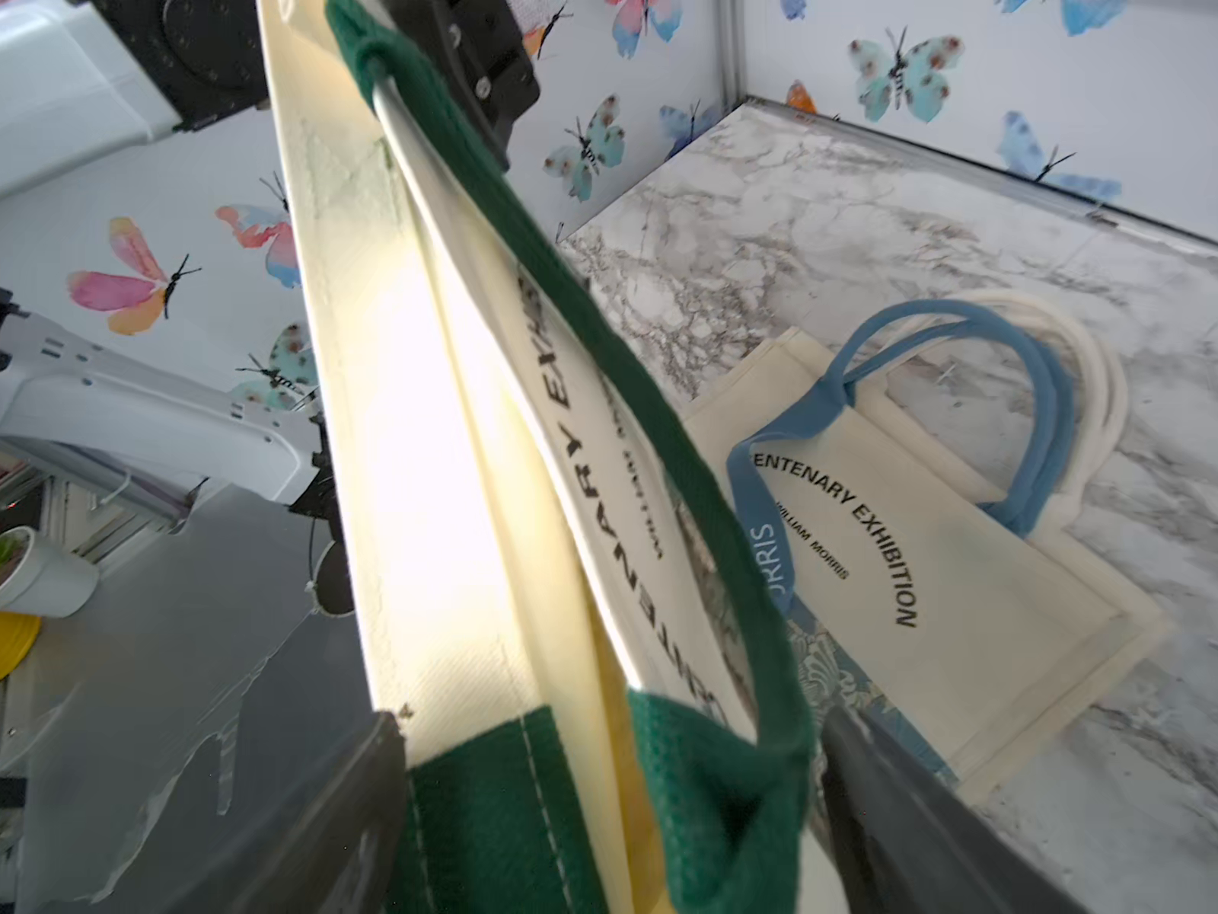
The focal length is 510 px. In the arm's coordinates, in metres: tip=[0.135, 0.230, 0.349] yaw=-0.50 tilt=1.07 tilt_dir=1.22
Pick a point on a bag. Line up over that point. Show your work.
Bag: pixel (965, 630)
Where the gripper would land: (730, 801)
Offset right in the picture ≈ 0.181 m
Offset up in the picture ≈ 0.097 m
Picture right, in the arm's axes = (cos(yaw), sin(yaw)) = (cos(-0.50), sin(-0.50)) = (0.878, -0.479)
Picture up, in the arm's axes = (-sin(yaw), cos(yaw)) = (0.479, 0.878)
Move = offset right · picture right + offset up · picture up = 0.181 · (0.878, -0.479) + 0.097 · (0.479, 0.878) = (0.205, -0.002) m
New position = tip + move = (0.135, 0.230) + (0.205, -0.002) = (0.340, 0.228) m
Length of the move = √(0.205² + (-0.002)²) = 0.205 m
Lined up to begin with (within 0.02 m)? 0.205 ≥ 0.02, so no
